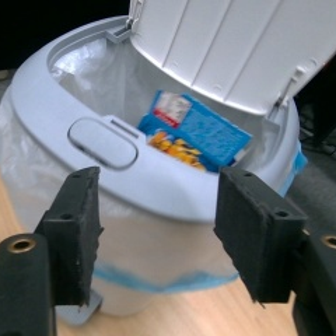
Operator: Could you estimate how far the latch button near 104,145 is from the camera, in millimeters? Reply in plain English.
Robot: Seen from the camera, the latch button near 104,145 lies at a depth of 165 millimeters.
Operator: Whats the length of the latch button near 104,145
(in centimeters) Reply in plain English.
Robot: In real life, the latch button near 104,145 is about 4.0 centimeters long.
